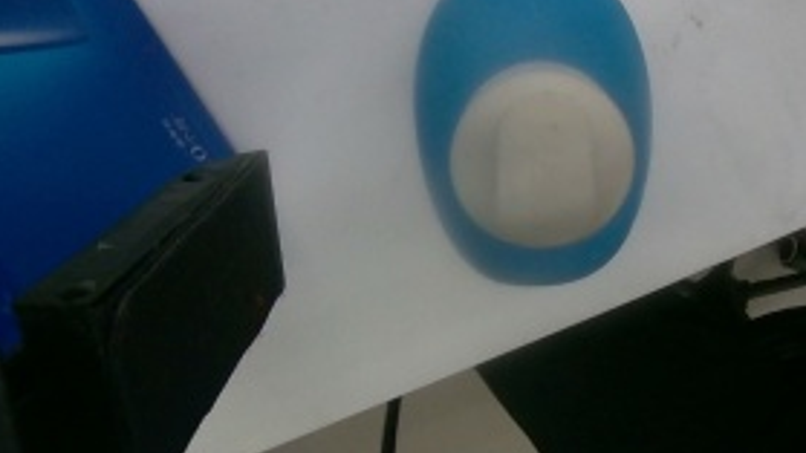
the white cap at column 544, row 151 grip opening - 3 cm
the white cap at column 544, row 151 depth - 10 cm
